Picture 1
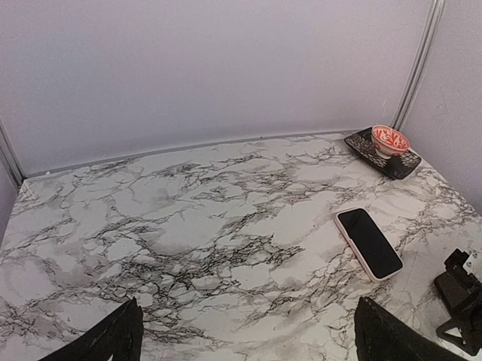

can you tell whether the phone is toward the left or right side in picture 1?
Right
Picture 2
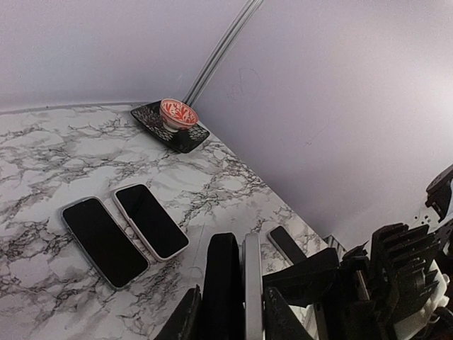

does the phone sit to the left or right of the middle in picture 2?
Left
